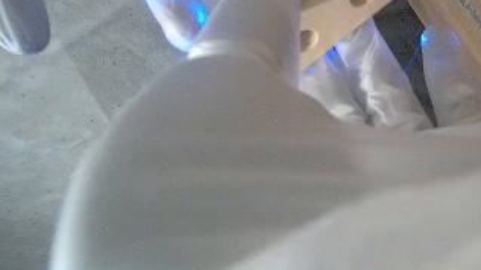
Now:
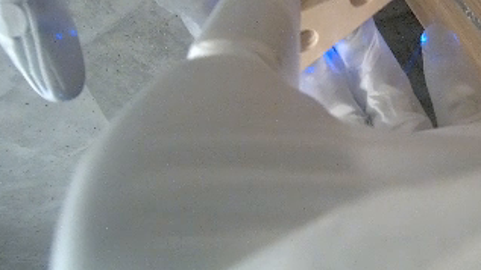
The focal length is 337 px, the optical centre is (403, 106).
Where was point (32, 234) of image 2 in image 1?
[28, 227]
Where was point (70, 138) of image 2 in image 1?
[66, 131]
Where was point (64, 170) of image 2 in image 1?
[60, 163]
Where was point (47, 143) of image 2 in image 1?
[43, 135]
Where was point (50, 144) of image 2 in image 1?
[46, 137]
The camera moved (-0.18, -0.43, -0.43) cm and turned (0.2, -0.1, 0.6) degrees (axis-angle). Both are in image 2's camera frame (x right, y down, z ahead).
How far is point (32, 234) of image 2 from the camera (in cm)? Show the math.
In image 1: (28, 227)
Lens distortion: small, but non-square pixels can throw off triangulation
Estimated depth ≈ 101.7 cm
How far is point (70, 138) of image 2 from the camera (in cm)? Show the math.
In image 1: (66, 131)
Lens distortion: small
Corrected for the turn = (66, 131) rotated by (-0.2, 0.1, -0.6) degrees = (67, 136)
Parallax in x = 67 - 70 = -3 px, too small to triangulate
Estimated depth ≈ 84.4 cm
